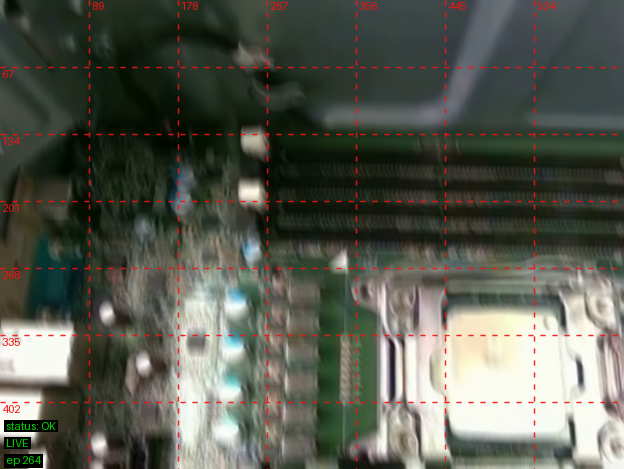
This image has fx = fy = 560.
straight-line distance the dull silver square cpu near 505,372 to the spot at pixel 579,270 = 4.8 centimetres
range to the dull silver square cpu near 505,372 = 18.3 centimetres
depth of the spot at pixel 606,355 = 18.6 centimetres
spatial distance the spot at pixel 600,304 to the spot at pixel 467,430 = 6.5 centimetres
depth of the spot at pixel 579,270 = 19.7 centimetres
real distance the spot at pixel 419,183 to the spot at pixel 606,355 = 8.8 centimetres
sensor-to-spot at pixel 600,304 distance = 19.1 centimetres
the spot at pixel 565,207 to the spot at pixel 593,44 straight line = 6.1 centimetres
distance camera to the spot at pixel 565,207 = 20.3 centimetres
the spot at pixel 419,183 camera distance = 20.9 centimetres
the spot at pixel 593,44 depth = 16.5 centimetres
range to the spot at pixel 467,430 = 17.9 centimetres
